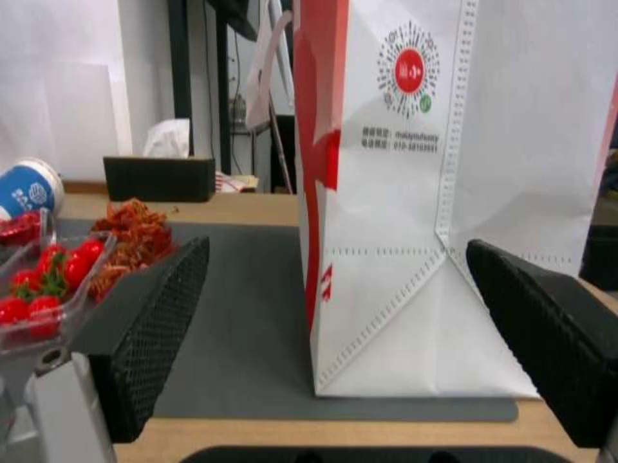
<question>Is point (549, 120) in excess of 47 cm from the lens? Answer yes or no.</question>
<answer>no</answer>
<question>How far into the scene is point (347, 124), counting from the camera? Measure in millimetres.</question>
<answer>201 mm</answer>
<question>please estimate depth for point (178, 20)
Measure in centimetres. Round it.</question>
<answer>85 cm</answer>
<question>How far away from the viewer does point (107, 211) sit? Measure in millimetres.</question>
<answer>562 mm</answer>
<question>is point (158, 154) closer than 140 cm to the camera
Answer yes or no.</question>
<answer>yes</answer>
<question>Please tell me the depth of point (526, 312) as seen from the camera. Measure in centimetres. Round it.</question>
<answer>9 cm</answer>
